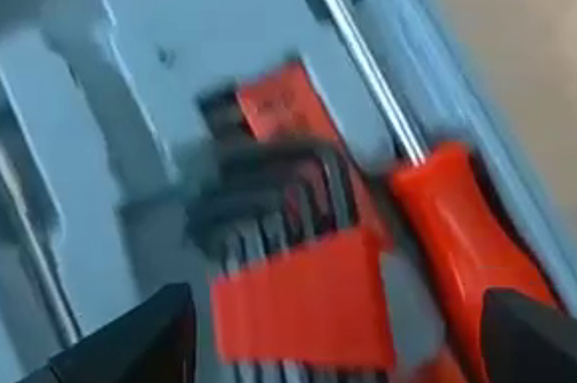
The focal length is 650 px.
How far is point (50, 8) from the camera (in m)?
0.159
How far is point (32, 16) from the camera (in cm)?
15.8
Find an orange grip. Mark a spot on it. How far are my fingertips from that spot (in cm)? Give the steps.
Where the fingertips would meet: pixel (338, 316), depth ~ 11.0 cm
Orange grip: pixel (480, 260), depth ~ 13.5 cm
Ahead = object depth - fingertip depth = 13.5 - 11.0 = 2.5 cm
Right of the fingertips ~ 3.2 cm
Down from the fingertips ~ -0.7 cm
Distance = sqrt(ahead**2 + right**2 + down**2) = sqrt(2.5**2 + 3.2**2 + (-0.7)**2) = 4.1 cm
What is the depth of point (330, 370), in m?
0.133
